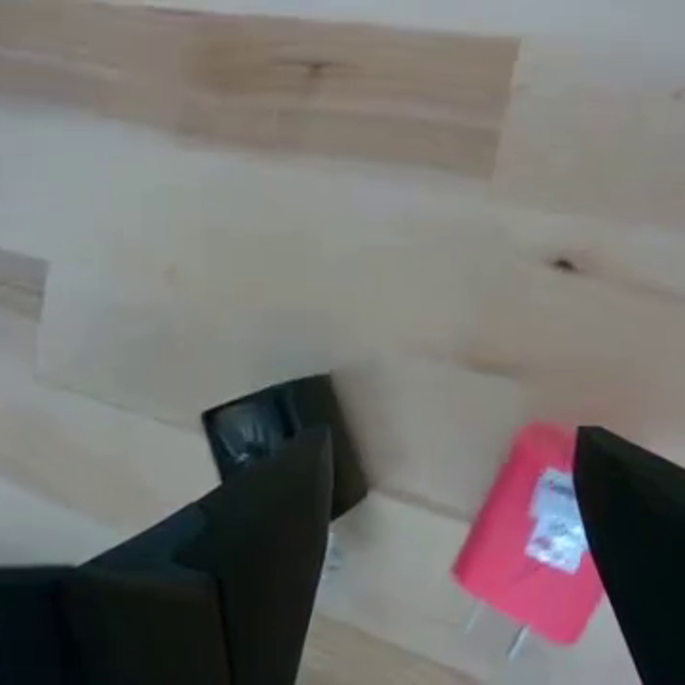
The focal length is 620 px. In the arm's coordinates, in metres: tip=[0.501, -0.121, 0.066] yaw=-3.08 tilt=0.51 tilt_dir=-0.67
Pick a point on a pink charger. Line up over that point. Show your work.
Pink charger: at (526, 567)
Spot straight below the gripper: (529, 413)
Offset right in the image ≈ 0.005 m
Offset up in the image ≈ -0.031 m
Image right, in the arm's axes = (cos(yaw), sin(yaw)) = (cos(-3.08), sin(-3.08)) = (-0.998, -0.062)
Image up, in the arm's axes = (-sin(yaw), cos(yaw)) = (0.062, -0.998)
Move = offset right × image right + offset up × image up = 0.005 × (-0.998, -0.062) + (-0.031) × (0.062, -0.998) = (-0.007, 0.031) m
Goal = tip + move = (0.501, -0.121) + (-0.007, 0.031) = (0.494, -0.090) m
Distance to move = √((-0.007)² + 0.031²) = 0.032 m
Lined up before moving (within 0.02 m)? 0.032 ≥ 0.02, so no
